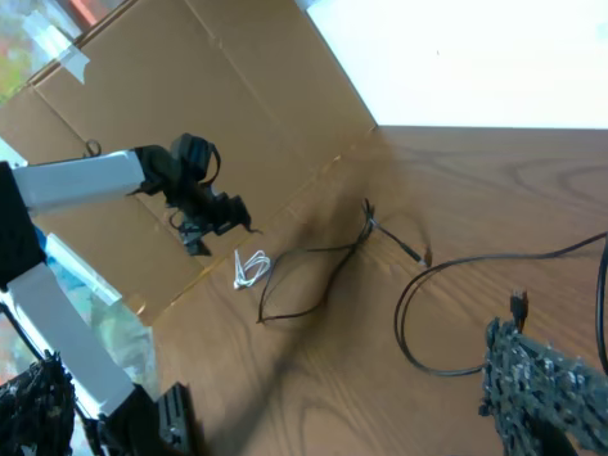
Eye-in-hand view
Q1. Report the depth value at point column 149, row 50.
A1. 88.5 cm

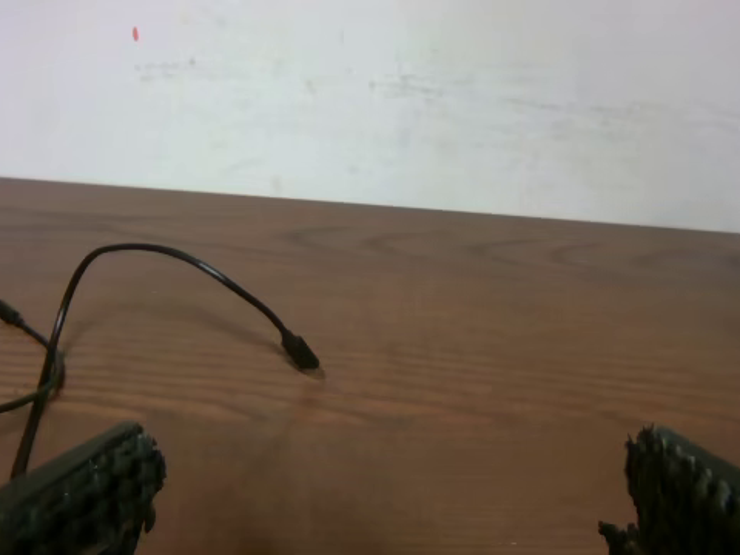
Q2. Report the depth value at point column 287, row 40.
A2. 51.9 cm

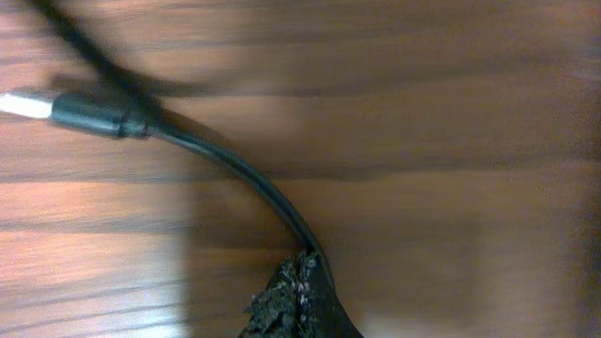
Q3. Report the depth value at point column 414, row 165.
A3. 10.4 cm

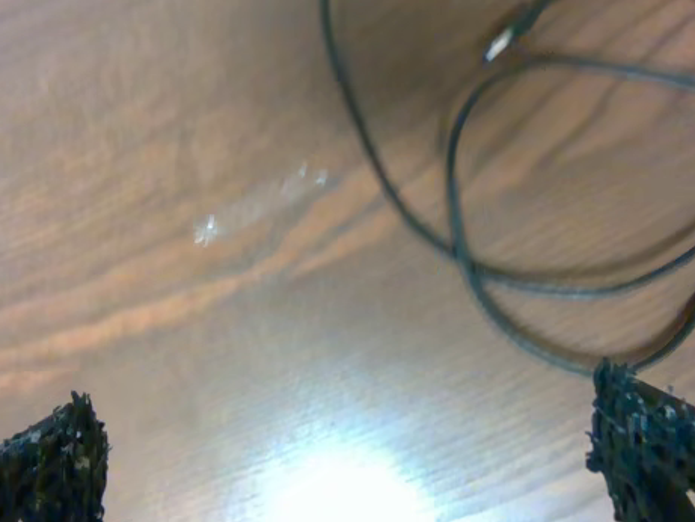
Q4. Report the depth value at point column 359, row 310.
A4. 26.8 cm

